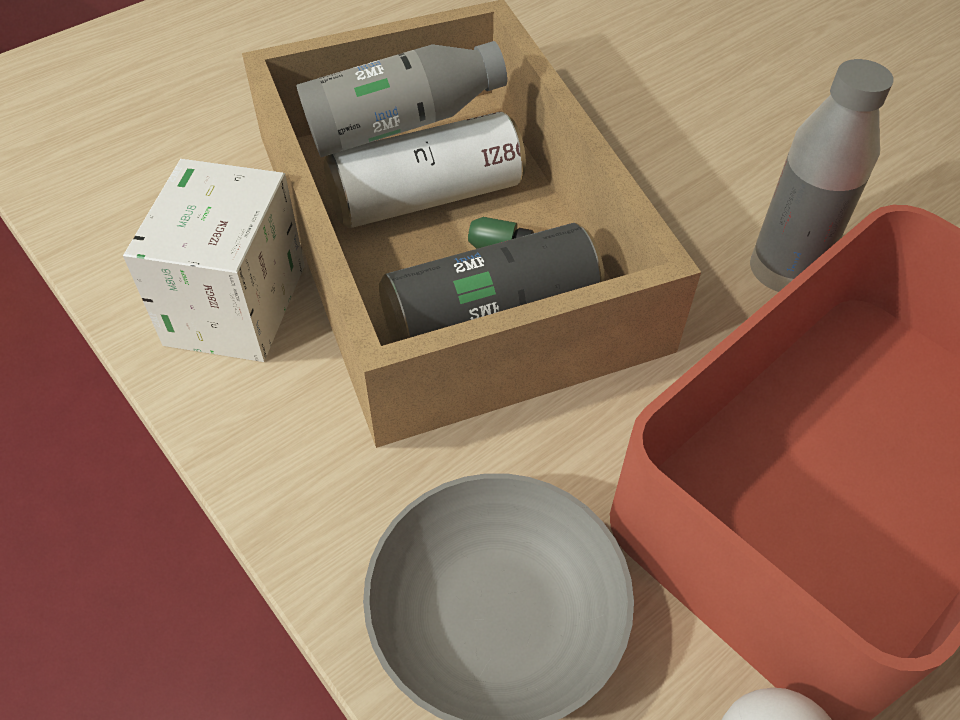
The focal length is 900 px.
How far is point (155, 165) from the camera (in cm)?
67.3
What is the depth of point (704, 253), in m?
0.62
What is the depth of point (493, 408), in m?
0.54
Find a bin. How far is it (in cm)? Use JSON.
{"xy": [819, 472], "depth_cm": 51.5}
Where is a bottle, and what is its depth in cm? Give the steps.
Pixel: (823, 174)
Opposite edges: (771, 288), (875, 62)
Apparent size = √((875 - 771)² + (288 - 62)²) = 249 px
Actual size ≈ 15.7 cm
Depth = focal length · actual size / apparent size = 900 · 15.7 / 249 = 56.7 cm
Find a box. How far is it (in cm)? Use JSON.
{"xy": [218, 259], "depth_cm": 50.1}
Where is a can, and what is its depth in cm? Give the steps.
Pixel: (489, 280)
Opposite edges: (383, 309), (597, 248)
Apparent size = √((597 - 383)² + (309 - 248)²) = 223 px
Actual size ≈ 13.6 cm
Depth = focal length · actual size / apparent size = 900 · 13.6 / 223 = 54.9 cm
